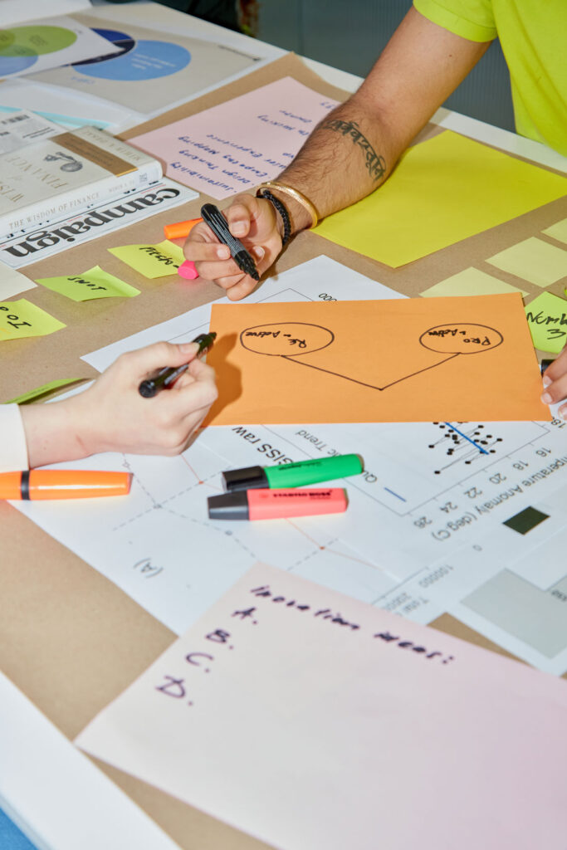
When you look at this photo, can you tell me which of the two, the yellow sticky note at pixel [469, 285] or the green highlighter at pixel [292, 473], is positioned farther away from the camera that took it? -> the yellow sticky note
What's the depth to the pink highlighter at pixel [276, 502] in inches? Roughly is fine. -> about 37 in
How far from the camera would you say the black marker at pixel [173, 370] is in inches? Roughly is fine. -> about 39 in
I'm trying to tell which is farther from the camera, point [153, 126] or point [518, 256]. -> point [153, 126]
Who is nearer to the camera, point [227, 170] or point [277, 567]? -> point [277, 567]
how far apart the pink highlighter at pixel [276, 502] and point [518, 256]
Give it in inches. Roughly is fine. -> about 17 in
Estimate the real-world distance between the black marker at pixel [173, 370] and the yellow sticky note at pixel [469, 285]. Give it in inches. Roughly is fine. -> about 13 in
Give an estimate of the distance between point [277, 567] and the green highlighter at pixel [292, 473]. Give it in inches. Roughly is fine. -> about 3 in
